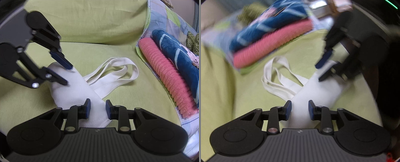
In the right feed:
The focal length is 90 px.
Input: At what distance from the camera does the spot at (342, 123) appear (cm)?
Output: 7.0 centimetres.
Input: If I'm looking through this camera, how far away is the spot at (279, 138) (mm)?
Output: 52 millimetres.
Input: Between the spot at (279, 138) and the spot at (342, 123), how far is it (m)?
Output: 0.054 metres.
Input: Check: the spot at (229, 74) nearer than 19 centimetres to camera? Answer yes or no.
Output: No.
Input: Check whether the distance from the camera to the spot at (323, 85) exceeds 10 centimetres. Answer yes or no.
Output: Yes.
